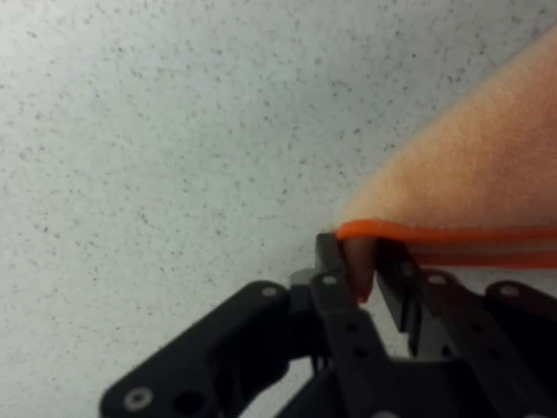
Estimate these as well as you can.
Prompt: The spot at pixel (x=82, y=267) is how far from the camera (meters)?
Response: 0.207 meters

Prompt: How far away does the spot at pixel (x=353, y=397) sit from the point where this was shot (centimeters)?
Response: 7.4 centimeters

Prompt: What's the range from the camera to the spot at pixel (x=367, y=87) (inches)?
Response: 5.9 inches

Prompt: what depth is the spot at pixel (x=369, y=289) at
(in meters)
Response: 0.164 meters

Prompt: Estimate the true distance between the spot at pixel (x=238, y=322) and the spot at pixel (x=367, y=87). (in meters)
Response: 0.092 meters

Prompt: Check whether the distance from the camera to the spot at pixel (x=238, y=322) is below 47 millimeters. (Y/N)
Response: N

